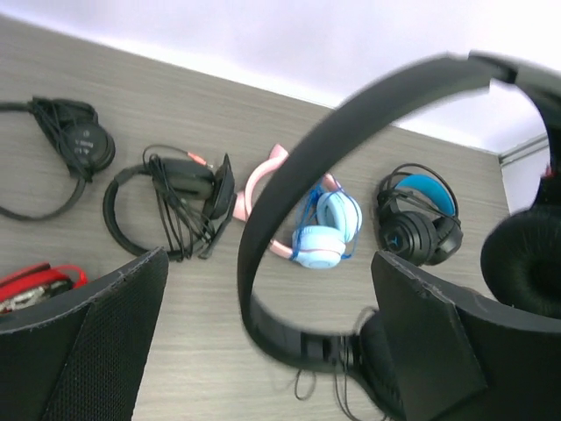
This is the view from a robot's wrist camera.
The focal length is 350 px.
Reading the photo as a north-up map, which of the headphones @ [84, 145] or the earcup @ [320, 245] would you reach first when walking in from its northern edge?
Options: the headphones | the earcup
the headphones

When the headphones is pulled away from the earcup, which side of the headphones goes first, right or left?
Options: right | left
left

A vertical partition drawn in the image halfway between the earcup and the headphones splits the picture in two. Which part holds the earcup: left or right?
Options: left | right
right

